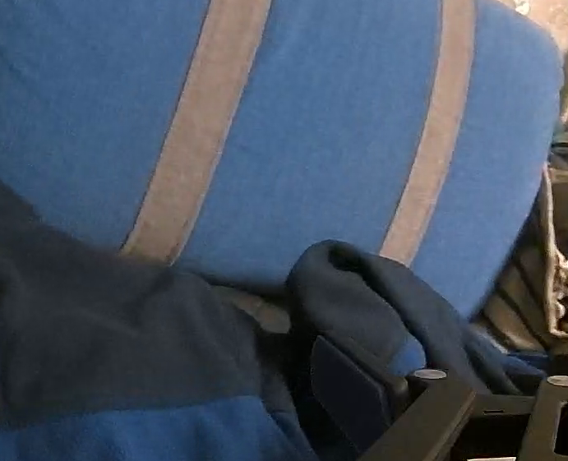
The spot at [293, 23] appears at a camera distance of 0.434 meters.
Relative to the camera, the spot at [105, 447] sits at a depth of 0.258 meters.
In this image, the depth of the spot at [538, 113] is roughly 0.596 meters.
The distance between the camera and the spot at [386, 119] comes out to 0.495 meters.
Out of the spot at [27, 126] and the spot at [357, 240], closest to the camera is the spot at [27, 126].
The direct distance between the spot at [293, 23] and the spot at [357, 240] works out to 0.194 meters.
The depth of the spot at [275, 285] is 0.509 meters.
